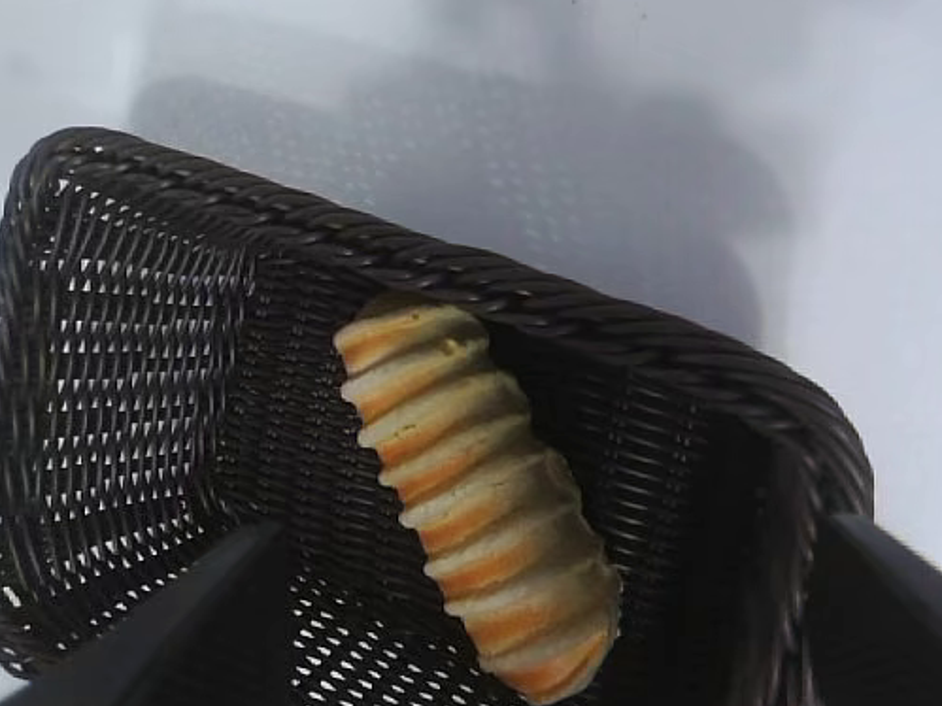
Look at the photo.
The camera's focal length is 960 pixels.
What width must the gripper clear to close on the bread near [516, 561] in cm? Number only. 5.7
Give the true size of the bread near [516, 561] along its longest axis. Report lengths in cm. Number only. 15.5
Can you tell how far the basket near [159, 410] is from the camera in cm? Number only. 43.0
